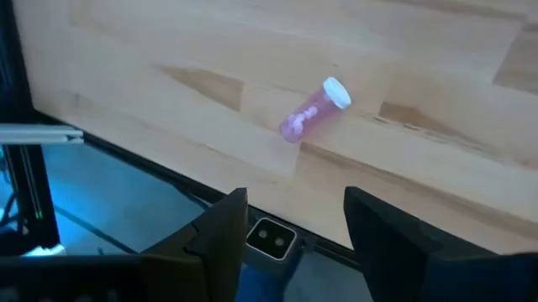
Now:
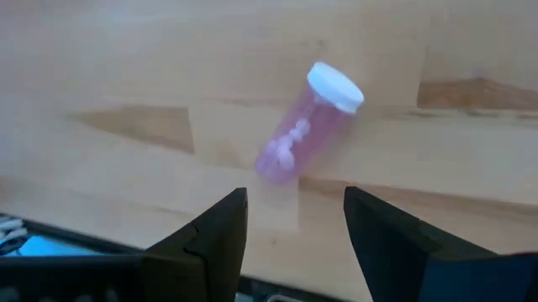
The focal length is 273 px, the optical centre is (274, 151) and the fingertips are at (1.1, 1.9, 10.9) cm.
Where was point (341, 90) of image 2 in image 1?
[340, 95]
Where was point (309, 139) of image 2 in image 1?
[315, 119]
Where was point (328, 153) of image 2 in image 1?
[324, 131]
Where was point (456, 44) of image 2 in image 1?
[406, 86]
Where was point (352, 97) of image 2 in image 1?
[345, 101]
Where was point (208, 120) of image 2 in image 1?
[254, 92]
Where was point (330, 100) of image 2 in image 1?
[332, 99]
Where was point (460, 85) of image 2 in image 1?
[403, 109]
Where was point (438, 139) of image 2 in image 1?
[385, 136]
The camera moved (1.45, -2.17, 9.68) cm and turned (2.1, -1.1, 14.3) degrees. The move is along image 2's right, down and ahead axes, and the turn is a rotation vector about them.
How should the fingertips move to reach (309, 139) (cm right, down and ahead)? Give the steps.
Same point in image 1: (315, 119)
Lens distortion: small
With the camera's turn undone = (315, 119) rotated by (-2.1, 1.1, -14.3) degrees = (312, 119)
Parallax in y = 119 - 139 = -20 px
Pixels from centre = 119 - 151 = -32 px
Depth = (focal length · move down - pixels from centre · move ahead) / parallax = (273 · (-2.17) - (-32) · 9.68) / (-20) = (-592.41 - (-309.76)) / (-20) = -282.65 / (-20) = 14.1 cm
Right of the camera = (x - centre x) · depth / focal length = (309 - 274) · 14.1 / 273 = 1.8 cm
Down from the camera = (y - centre y) · depth / focal length = (139 - 151) · 14.1 / 273 = -0.6 cm
Offset = (right, down, depth) - fingertips = (1.8, -0.6, 14.1) - (1.1, 1.9, 10.9) = (0.7, -2.5, 3.2) cm
Between the fingers? no
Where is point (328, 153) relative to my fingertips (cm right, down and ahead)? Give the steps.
Same point in image 1: (324, 131)
Lens distortion: small
With the camera's turn undone = (324, 131) rotated by (-2.1, 1.1, -14.3) degrees = (324, 129)
Parallax in y = 129 - 153 = -24 px
Pixels from centre = 129 - 151 = -22 px
Depth = (focal length · move down - pixels from centre · move ahead) / parallax = (273 · (-2.17) - (-22) · 9.68) / (-24) = (-592.41 - (-212.96)) / (-24) = -379.45 / (-24) = 15.8 cm
Right of the camera = (x - centre x) · depth / focal length = (328 - 274) · 15.8 / 273 = 3.1 cm
Down from the camera = (y - centre y) · depth / focal length = (153 - 151) · 15.8 / 273 = 0.1 cm
Offset = (right, down, depth) - fingertips = (3.1, 0.1, 15.8) - (1.1, 1.9, 10.9) = (2.0, -1.8, 4.9) cm
Between the fingers? no
